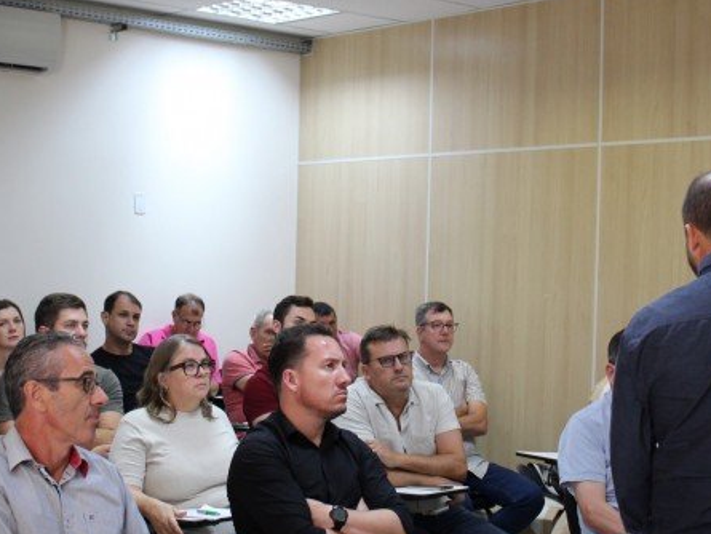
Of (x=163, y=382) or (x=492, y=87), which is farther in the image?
(x=492, y=87)

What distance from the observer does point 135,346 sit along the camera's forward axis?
23.9ft

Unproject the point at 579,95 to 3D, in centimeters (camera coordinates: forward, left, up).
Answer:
(740, -134, 103)

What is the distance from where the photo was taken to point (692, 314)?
2635mm

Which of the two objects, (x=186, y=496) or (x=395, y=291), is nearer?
(x=186, y=496)

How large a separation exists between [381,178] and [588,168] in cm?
182

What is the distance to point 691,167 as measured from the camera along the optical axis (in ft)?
22.4

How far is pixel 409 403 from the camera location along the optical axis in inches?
222

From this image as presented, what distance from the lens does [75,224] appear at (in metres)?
8.13

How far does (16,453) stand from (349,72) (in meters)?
6.17

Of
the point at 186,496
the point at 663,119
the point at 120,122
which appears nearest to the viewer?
the point at 186,496

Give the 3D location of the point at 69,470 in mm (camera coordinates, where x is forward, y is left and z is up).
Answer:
(3243, 758, -540)

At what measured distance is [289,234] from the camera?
30.6 ft

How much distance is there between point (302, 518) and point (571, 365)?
162 inches

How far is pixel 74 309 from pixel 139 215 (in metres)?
2.52

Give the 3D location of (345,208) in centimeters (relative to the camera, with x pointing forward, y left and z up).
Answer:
(896, 7, 43)

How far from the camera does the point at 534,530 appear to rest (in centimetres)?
705

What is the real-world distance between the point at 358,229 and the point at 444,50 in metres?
1.45

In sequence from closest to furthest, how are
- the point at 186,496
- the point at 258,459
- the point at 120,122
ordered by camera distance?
the point at 258,459
the point at 186,496
the point at 120,122

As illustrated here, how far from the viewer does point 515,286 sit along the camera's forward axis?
25.4ft

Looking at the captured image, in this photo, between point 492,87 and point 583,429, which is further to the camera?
point 492,87

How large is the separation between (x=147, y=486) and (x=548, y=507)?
3.02 meters

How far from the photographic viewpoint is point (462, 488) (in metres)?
5.02
